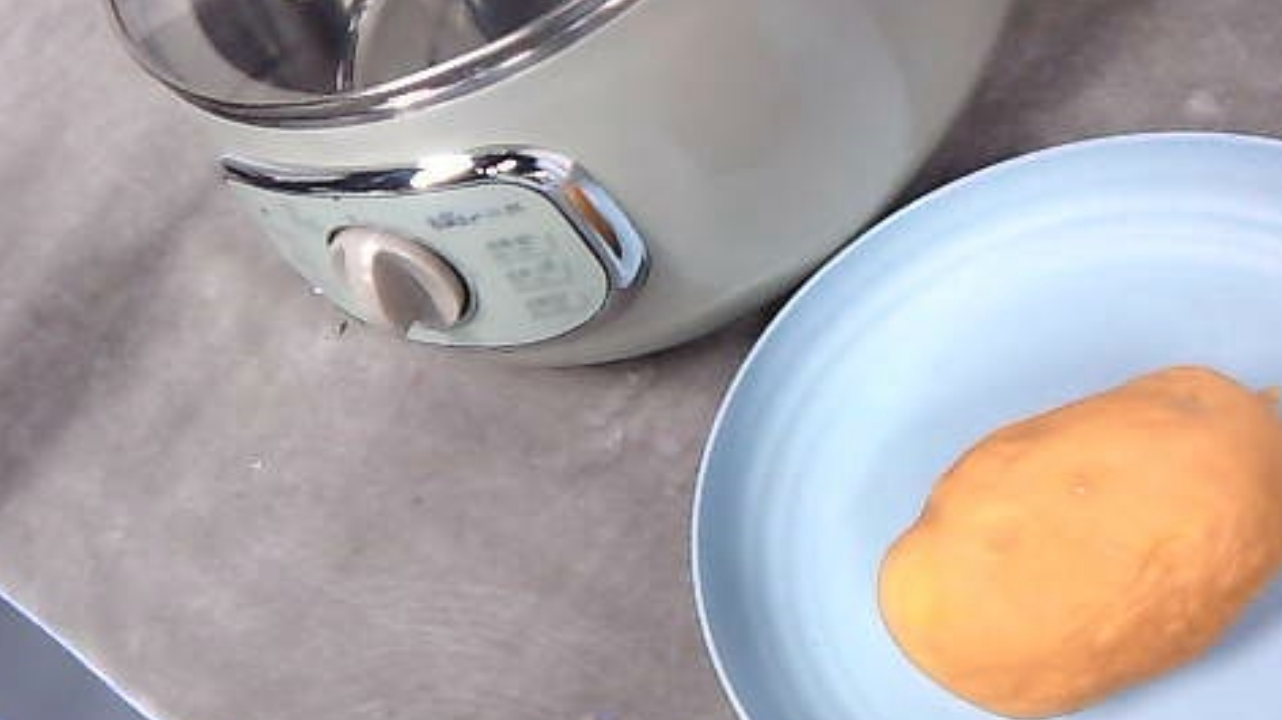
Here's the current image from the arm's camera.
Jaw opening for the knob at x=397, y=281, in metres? 0.038 metres.
